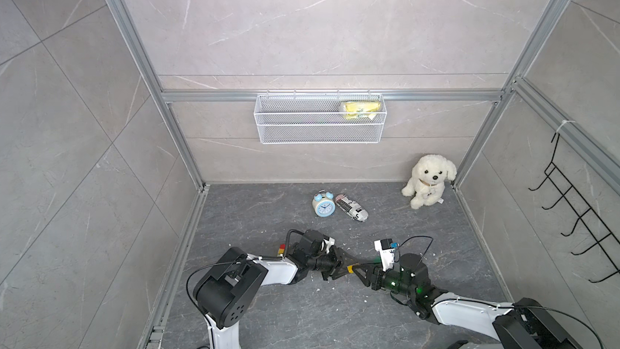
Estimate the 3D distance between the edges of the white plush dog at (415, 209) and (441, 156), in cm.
23.8
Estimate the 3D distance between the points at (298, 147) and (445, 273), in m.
0.737
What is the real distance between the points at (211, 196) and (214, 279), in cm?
75.3
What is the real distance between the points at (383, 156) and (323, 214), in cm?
37.0
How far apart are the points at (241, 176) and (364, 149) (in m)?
0.567
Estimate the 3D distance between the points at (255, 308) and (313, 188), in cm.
56.9
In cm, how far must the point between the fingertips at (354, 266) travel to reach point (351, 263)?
4.7
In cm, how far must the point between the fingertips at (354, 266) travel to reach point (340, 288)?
9.9
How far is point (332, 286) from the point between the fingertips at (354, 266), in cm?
11.2
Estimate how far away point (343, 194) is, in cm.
115.5
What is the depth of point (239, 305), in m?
0.495
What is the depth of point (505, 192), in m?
0.974
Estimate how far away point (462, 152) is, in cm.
114.6
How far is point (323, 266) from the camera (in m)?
0.807
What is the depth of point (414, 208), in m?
1.136
